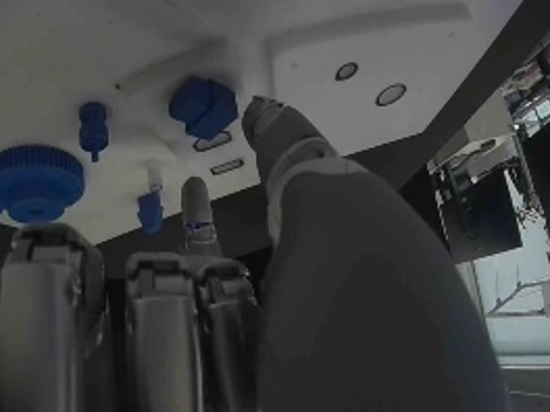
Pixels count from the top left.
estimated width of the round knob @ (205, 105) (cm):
2.7
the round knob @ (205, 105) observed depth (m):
0.117
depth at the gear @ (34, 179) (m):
0.119
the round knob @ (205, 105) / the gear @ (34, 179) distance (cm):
10.2
